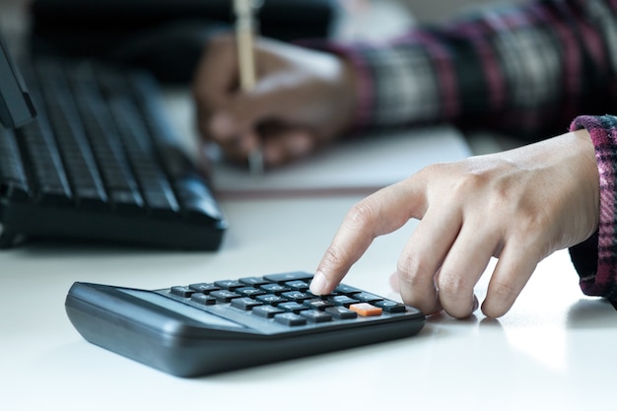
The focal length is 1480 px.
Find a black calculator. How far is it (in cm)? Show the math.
Location: (234, 321)
Edges: (71, 321), (423, 318)
Size in the image = √((423 − 71)² + (321 − 318)²) = 352 px
Physical size ≈ 14.0 cm
Depth = focal length × physical size ÷ size in the image = 1480 × 14.0 ÷ 352 = 58.9 cm
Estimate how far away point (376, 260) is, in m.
0.733
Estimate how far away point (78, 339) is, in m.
0.614
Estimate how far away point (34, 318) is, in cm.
64.4
